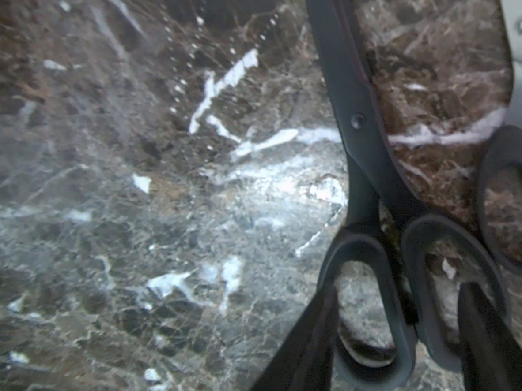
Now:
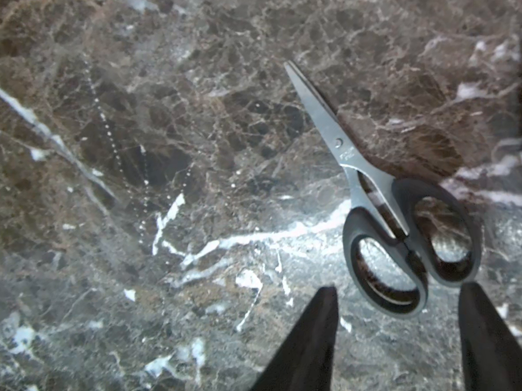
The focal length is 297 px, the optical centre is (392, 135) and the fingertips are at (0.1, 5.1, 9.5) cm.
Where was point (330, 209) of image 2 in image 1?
[475, 116]
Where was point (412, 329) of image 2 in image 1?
out of view
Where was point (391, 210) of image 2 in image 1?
out of view
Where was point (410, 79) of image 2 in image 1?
out of view
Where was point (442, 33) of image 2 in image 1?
out of view
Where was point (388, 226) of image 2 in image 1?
out of view
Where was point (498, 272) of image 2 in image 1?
out of view
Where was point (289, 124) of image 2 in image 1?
out of view
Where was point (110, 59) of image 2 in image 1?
out of view
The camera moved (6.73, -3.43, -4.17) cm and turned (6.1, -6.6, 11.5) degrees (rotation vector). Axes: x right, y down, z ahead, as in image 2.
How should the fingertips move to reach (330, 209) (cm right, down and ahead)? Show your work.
In image 1: (475, 116)
Lens distortion: small
With the camera's turn undone = (475, 116) rotated by (-6.1, 6.6, -11.5) degrees = (510, 127)
Shift in x = 510 - 330 = 180 px
Pixels from centre = 510 - 392 = 118 px
Depth = (focal length × move right - pixels from centre × move ahead) / shift = (297 × 6.73 - 118 × (-4.17)) / 180 = (1998.81 - (-492.06)) / 180 = 2490.87 / 180 = 13.8 cm
Right of the camera ≈ -2.9 cm
Down from the camera ≈ 3.2 cm
From the fingertips = (right, down, depth) - fingertips = (-2.9, 3.2, 13.8) - (0.1, 5.1, 9.5) = (-3.0, -1.9, 4.3) cm
Between the fingers? no
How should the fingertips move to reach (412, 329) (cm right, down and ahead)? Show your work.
In image 1: out of view, so can't triangulate
Depth ≈ 14.2 cm
Right of the camera ≈ 1.0 cm
Down from the camera ≈ 8.7 cm
From the fingertips = (right, down, depth) - fingertips = (1.0, 8.7, 14.2) - (0.1, 5.1, 9.5) = (0.9, 3.6, 4.7) cm
Between the fingers? no
